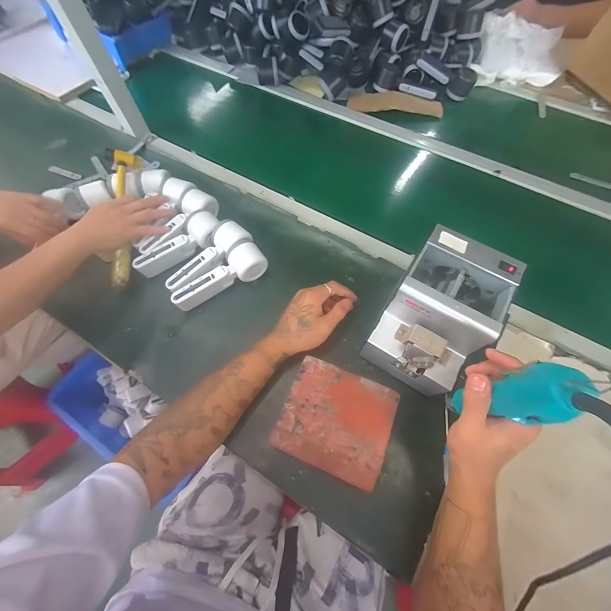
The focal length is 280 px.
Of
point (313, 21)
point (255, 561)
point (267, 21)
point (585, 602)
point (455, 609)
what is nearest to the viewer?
point (455, 609)

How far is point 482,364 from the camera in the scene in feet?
1.06

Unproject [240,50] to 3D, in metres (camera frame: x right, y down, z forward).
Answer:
(-0.187, -0.736, 0.805)

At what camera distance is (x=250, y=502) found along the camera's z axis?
1.657ft

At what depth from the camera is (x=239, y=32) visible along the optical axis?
81.2 centimetres

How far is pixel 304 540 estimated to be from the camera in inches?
19.47

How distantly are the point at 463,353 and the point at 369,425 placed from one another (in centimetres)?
15.8

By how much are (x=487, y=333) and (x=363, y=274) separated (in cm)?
23.7

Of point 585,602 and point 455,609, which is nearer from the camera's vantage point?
point 455,609

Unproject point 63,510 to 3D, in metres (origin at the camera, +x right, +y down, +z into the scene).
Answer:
(-0.229, 0.195, 0.264)

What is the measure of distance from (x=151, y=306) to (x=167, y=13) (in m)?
1.00

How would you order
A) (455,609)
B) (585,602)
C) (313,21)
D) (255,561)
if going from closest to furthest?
1. (455,609)
2. (585,602)
3. (255,561)
4. (313,21)

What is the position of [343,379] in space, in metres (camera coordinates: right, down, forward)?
(0.054, 0.107, 0.402)

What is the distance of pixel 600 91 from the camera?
75.2 centimetres

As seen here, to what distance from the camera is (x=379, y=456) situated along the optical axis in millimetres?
358

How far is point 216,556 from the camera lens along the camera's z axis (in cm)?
43.9

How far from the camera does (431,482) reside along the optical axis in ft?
1.24

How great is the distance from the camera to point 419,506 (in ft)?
1.21

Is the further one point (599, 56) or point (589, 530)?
point (599, 56)

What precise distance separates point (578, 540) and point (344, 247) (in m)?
0.52

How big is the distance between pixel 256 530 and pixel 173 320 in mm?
399

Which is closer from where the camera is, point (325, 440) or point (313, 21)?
point (325, 440)

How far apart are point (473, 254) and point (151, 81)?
3.512 feet
